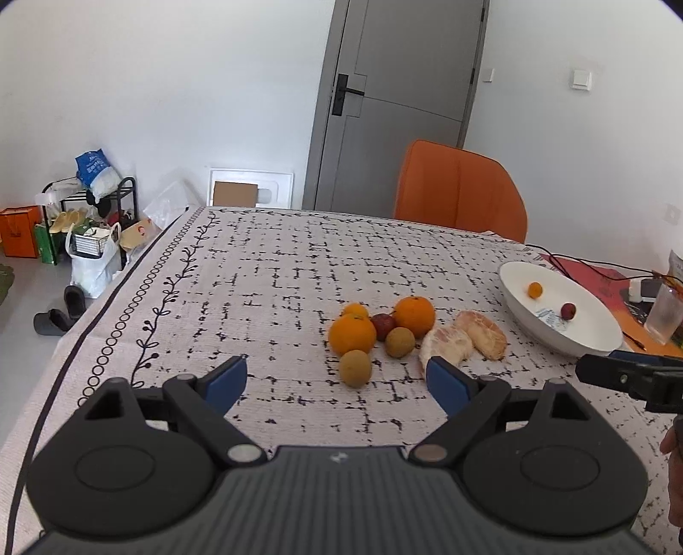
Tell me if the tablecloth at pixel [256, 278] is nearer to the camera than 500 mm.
yes
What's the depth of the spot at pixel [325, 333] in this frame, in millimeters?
Around 283 mm.
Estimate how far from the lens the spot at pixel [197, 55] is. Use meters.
About 1.224 m.
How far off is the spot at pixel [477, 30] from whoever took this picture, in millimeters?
It's about 1300 mm away.
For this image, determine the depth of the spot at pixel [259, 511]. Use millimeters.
The depth is 42 mm.
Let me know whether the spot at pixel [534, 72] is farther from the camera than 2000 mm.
no
